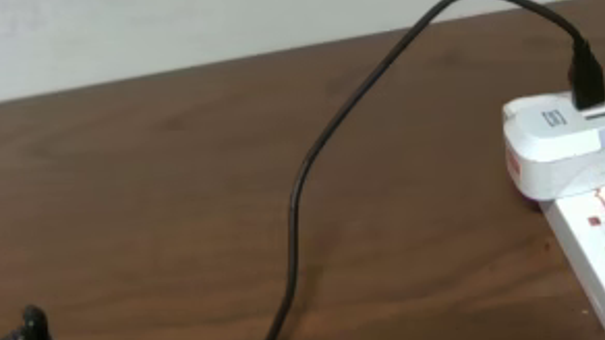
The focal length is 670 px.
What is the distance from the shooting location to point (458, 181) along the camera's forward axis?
1.321 ft

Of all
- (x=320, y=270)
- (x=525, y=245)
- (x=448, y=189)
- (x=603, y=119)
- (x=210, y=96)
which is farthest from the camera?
(x=210, y=96)

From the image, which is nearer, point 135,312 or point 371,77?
point 135,312

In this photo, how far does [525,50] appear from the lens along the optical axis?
525 mm

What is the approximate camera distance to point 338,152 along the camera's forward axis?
0.461 meters

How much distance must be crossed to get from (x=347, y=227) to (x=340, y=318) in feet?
0.232

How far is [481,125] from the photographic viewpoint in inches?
17.65

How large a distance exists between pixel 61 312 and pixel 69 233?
75 mm

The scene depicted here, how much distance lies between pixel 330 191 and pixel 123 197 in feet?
0.481

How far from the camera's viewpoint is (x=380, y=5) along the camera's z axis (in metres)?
0.597

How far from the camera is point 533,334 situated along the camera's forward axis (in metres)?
0.296

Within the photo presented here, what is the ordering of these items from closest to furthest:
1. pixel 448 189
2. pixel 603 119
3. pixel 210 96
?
pixel 603 119 < pixel 448 189 < pixel 210 96

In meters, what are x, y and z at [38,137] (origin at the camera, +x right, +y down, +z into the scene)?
(-0.214, -0.027, 0.580)

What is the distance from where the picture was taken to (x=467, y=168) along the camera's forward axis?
411mm

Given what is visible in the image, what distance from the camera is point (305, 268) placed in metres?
0.370

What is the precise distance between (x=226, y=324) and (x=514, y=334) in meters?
0.142

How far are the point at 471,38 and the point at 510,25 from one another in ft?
0.128

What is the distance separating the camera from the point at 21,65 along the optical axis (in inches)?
24.96

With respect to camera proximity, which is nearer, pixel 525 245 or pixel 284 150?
pixel 525 245

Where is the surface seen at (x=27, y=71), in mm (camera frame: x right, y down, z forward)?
(-245, -90, 638)

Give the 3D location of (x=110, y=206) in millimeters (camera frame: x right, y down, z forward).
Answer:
(-125, 23, 467)

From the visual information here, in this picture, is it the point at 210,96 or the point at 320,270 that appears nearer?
the point at 320,270
